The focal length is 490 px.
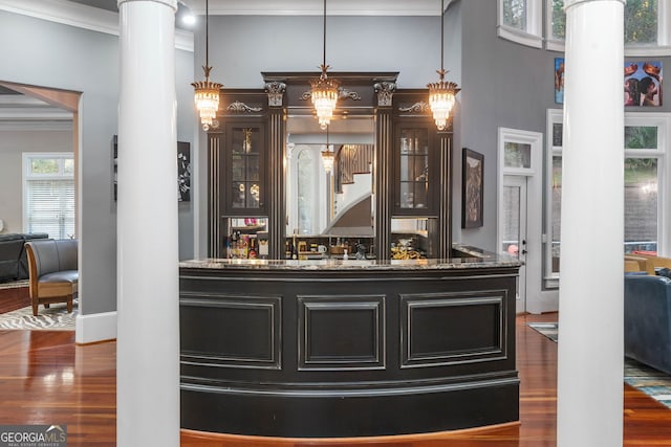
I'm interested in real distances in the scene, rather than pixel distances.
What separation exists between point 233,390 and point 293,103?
10.5 feet

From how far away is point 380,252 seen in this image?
529cm

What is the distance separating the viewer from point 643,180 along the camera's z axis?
751cm

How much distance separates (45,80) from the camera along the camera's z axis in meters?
5.24

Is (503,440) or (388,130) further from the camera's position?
(388,130)

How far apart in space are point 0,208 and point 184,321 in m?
10.3

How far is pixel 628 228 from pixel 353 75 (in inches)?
204

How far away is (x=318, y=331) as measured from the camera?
10.2ft

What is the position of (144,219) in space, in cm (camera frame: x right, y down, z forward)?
(-70, -2, 179)

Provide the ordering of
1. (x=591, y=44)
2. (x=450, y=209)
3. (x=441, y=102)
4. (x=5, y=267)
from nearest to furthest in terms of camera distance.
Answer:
(x=591, y=44)
(x=441, y=102)
(x=450, y=209)
(x=5, y=267)

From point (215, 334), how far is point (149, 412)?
136 cm

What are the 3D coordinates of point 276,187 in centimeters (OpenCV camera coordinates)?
(-63, -38, 525)

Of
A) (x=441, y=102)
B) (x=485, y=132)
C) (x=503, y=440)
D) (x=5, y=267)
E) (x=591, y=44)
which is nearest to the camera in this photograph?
(x=591, y=44)

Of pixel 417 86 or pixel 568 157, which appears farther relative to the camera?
pixel 417 86

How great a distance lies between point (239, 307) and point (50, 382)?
2187 millimetres

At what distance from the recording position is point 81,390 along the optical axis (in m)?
3.89

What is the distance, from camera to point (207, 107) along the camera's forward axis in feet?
13.1

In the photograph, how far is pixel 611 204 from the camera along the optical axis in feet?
5.85

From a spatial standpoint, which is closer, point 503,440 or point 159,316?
point 159,316

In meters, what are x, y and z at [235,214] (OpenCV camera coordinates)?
(-1.08, -0.10, 5.29)

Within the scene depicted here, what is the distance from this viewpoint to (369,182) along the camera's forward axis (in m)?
5.33

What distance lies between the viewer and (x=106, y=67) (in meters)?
5.65

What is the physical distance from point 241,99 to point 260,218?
1.29 metres
